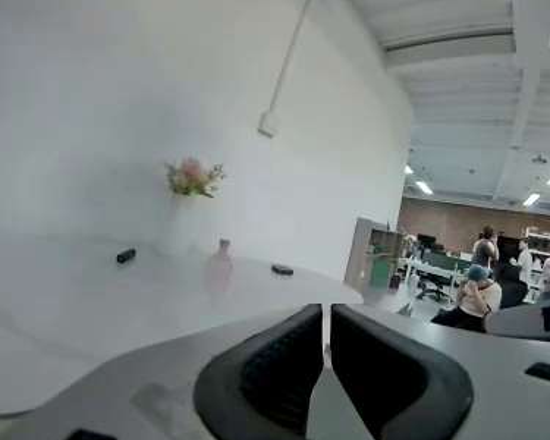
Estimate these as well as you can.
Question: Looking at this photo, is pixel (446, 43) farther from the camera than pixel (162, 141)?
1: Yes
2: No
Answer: 1

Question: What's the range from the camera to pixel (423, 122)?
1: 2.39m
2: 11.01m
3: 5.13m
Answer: 1

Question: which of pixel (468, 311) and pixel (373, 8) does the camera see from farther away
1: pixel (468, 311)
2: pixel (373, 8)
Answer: 1

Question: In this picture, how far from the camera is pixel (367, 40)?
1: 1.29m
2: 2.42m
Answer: 1

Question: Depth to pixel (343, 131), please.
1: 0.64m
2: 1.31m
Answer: 2

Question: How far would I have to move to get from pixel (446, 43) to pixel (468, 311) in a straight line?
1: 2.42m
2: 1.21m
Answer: 1

